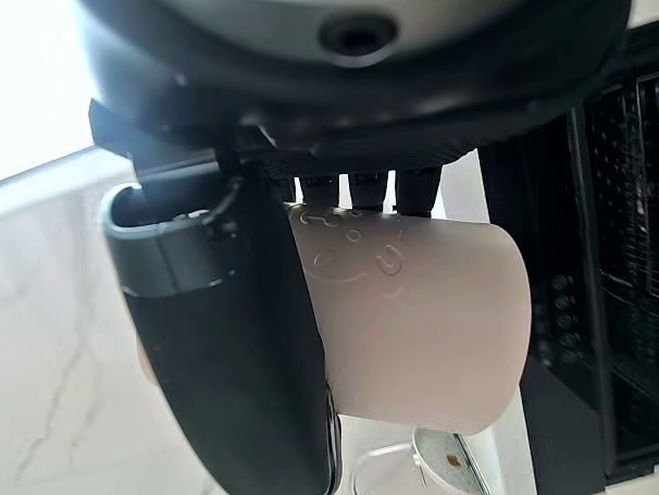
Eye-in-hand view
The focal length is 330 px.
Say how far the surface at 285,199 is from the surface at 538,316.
Best guess: 33.4 cm.

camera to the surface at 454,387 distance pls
About 10.3 cm.

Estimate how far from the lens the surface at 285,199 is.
The camera is 13.0 cm from the surface at 285,199.

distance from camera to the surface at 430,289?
Depth: 10.5 cm.

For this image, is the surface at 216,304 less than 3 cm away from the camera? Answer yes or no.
no

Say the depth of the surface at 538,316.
The camera is 34.7 cm from the surface at 538,316.

